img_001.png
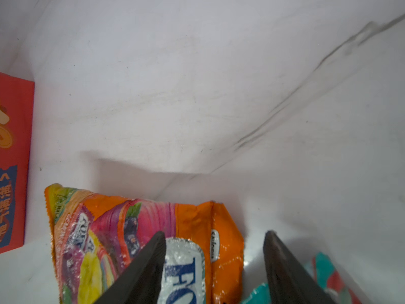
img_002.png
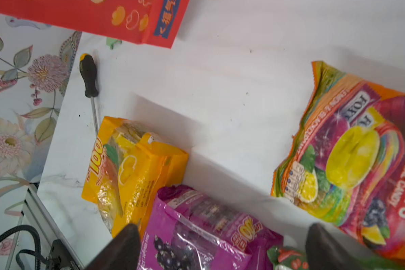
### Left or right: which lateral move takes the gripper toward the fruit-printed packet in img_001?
left

